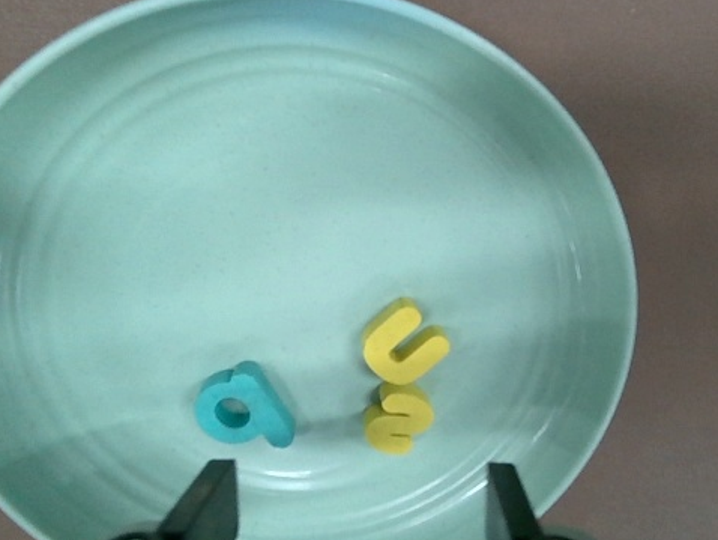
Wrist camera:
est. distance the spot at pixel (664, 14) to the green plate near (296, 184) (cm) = 12
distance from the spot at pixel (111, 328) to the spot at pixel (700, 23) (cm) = 20
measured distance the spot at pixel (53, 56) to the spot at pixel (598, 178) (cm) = 13
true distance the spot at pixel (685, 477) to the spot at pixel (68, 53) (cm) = 25
